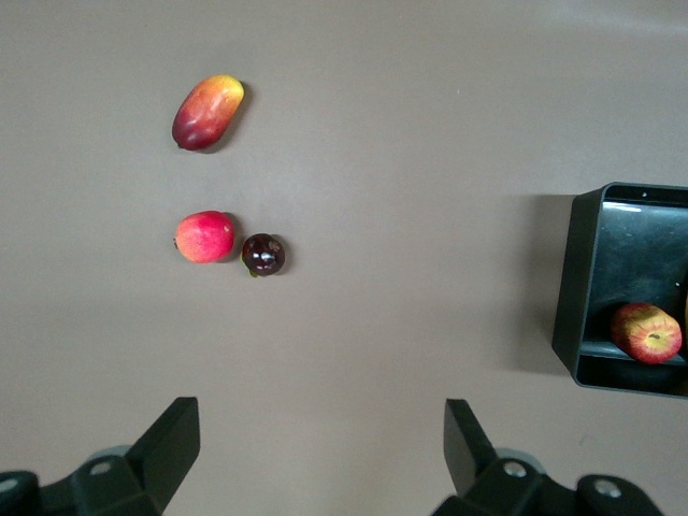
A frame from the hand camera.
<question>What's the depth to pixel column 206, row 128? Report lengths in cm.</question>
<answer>57</answer>
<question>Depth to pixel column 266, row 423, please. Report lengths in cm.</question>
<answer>66</answer>
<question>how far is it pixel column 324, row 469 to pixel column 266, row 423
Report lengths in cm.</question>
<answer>12</answer>
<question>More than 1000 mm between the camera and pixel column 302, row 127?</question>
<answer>No.</answer>
